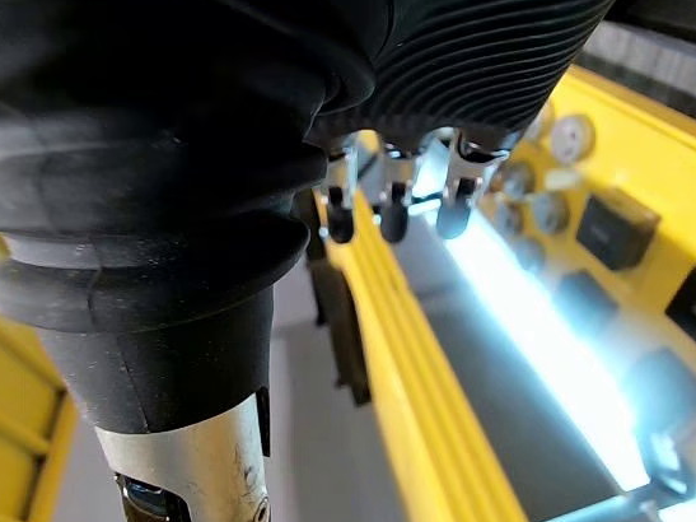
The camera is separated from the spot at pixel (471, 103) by 9.2 cm.
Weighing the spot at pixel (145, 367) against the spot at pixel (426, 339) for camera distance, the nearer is the spot at pixel (145, 367).
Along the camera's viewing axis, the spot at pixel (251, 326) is 6.7 cm out.
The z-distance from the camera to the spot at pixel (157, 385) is 6.1 cm.
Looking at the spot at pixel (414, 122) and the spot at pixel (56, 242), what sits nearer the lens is the spot at pixel (56, 242).
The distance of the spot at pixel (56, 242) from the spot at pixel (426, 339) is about 40.7 cm.
